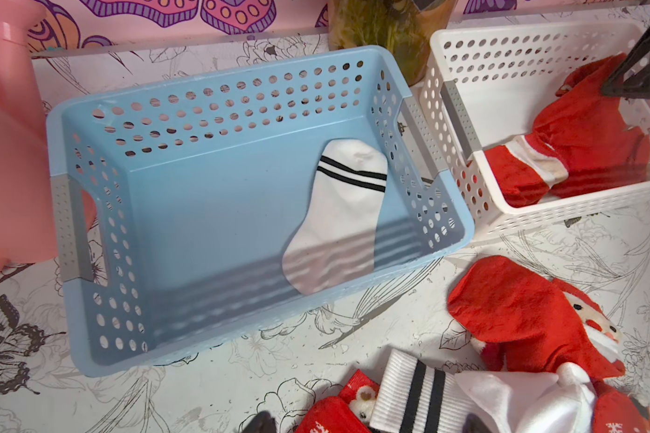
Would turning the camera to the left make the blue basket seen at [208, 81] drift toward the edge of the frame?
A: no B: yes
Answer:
A: no
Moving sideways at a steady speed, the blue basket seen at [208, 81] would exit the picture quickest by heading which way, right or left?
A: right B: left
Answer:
B: left
